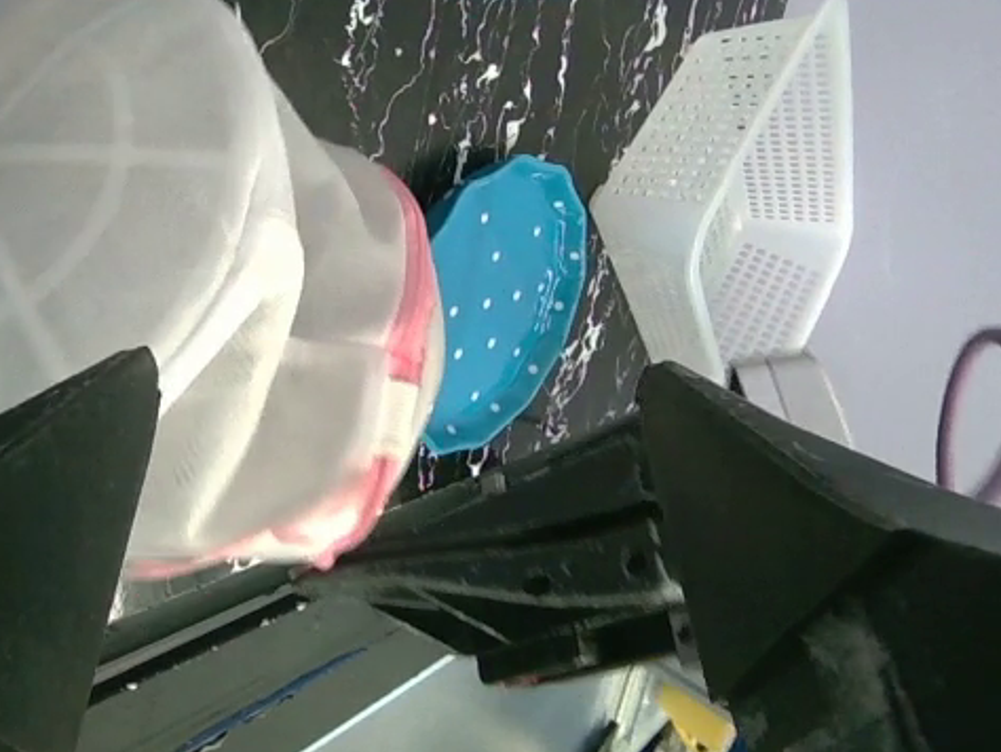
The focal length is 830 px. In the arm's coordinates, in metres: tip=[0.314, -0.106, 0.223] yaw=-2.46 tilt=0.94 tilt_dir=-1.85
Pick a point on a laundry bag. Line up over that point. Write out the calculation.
Laundry bag: at (93, 182)
Where the gripper would land: (153, 256)
Error right in the picture ≈ 0.001 m
Error up in the picture ≈ 0.014 m
Picture right, in the arm's axes = (cos(yaw), sin(yaw)) = (cos(-2.46), sin(-2.46)) = (-0.777, -0.630)
Picture up, in the arm's axes = (-sin(yaw), cos(yaw)) = (0.630, -0.777)
Move = error right × picture right + error up × picture up = 0.001 × (-0.777, -0.630) + 0.014 × (0.630, -0.777) = (0.008, -0.012) m
New position = tip + move = (0.314, -0.106) + (0.008, -0.012) = (0.322, -0.118) m
Distance to move = √(0.008² + (-0.012)²) = 0.014 m
Lined up before the move (within 0.02 m)? 0.014 < 0.02, so yes
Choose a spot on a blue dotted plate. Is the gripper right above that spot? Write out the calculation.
Blue dotted plate: at (510, 233)
Where the gripper would land: (153, 256)
Error right in the picture ≈ 0.320 m
Error up in the picture ≈ -0.107 m (measured parallel to the ground, though from here the point appears above the landing spot)
Picture right, in the arm's axes = (cos(yaw), sin(yaw)) = (cos(-2.46), sin(-2.46)) = (-0.777, -0.630)
Picture up, in the arm's axes = (-sin(yaw), cos(yaw)) = (0.630, -0.777)
Move = error right × picture right + error up × picture up = 0.320 × (-0.777, -0.630) + (-0.107) × (0.630, -0.777) = (-0.316, -0.118) m
New position = tip + move = (0.314, -0.106) + (-0.316, -0.118) = (-0.002, -0.224) m
Distance to move = √((-0.316)² + (-0.118)²) = 0.337 m
Lined up (within 0.02 m)? 0.337 ≥ 0.02, so no
